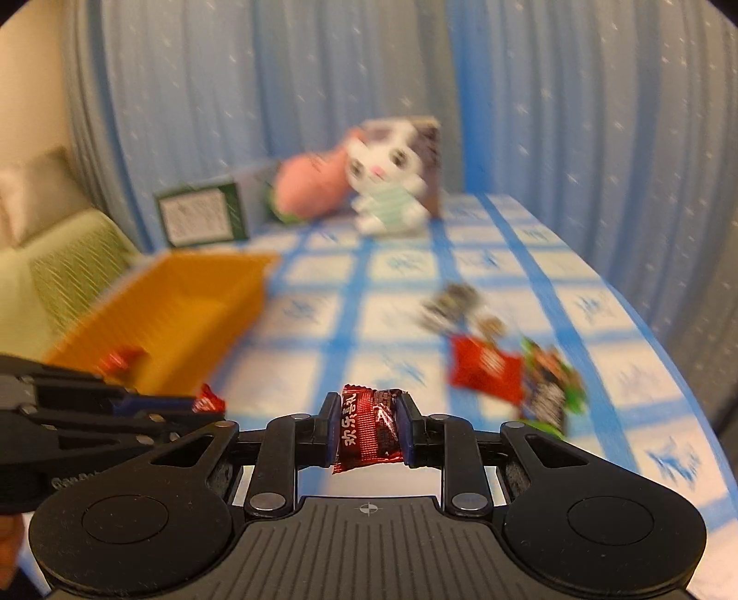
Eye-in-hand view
Input: Which of the plush rabbit at (383, 169) or the red packet at (480, 367) could the wrist camera touch with a longer straight move?
Output: The plush rabbit
Input: If the red packet at (480, 367) were nudged toward the picture's centre line, which way would it travel, right or left?
Output: Left
Input: If the pink plush at (311, 184) and the red packet at (480, 367) traded places, would the pink plush at (311, 184) end up to the left or right of the red packet at (480, 367)?
Output: Right
Input: With y measured upward from the image's bottom edge, is the y of the red packet at (480, 367) less than the y of the plush rabbit at (383, 169)?
Output: Yes
Input: A robot ignoring depth compares the image sizes of the plush rabbit at (383, 169) and the red packet at (480, 367). Would it overestimate or underestimate the true size of the plush rabbit at (383, 169) relative to the red packet at (480, 367)?
Output: Underestimate
